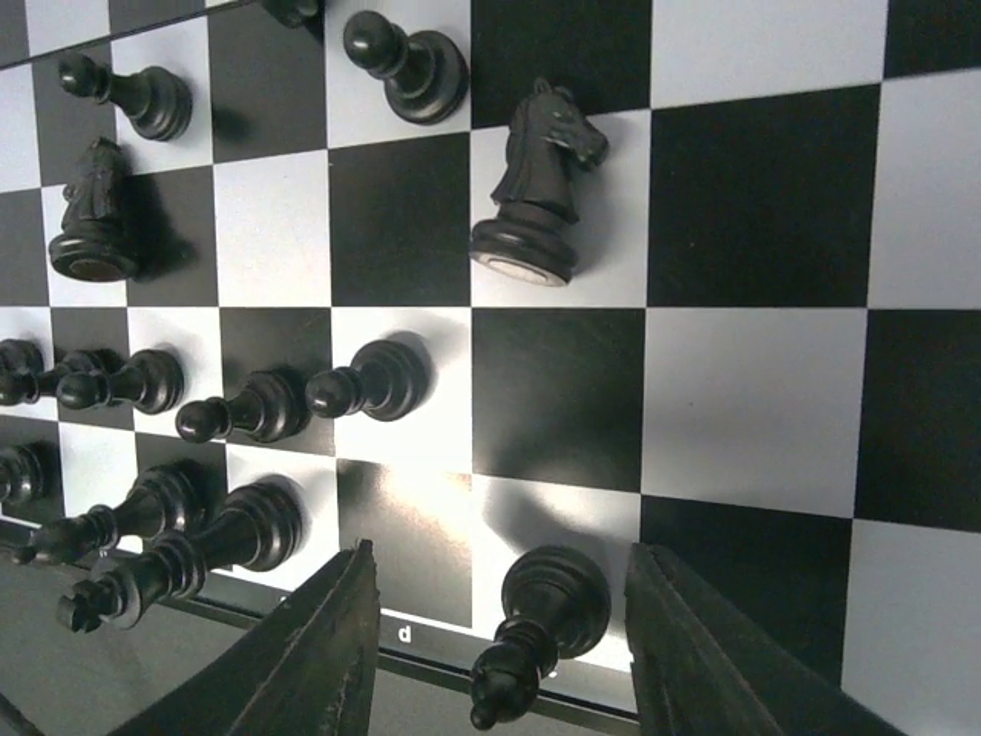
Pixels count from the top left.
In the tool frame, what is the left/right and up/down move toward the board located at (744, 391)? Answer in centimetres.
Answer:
The gripper should go 3.8 cm right and 2.8 cm up.
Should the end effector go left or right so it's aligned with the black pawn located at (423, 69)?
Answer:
Left.
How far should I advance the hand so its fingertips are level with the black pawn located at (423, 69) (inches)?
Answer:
1.6 in.
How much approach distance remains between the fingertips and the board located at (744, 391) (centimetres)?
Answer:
About 1.2 cm.
